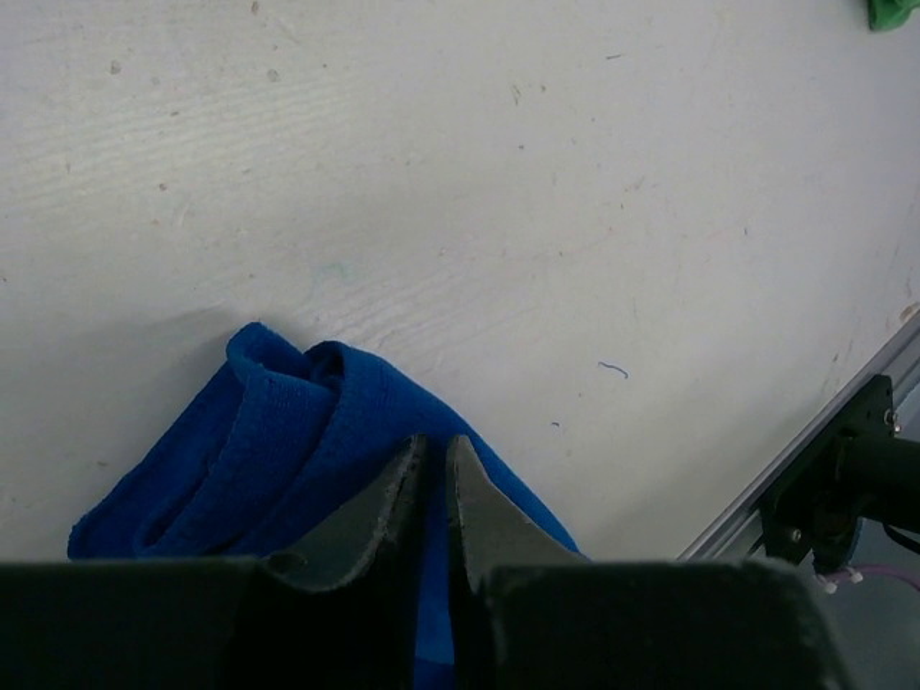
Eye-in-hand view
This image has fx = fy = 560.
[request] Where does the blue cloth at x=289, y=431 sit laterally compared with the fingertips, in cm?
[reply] Estimate: 3.4 centimeters left.
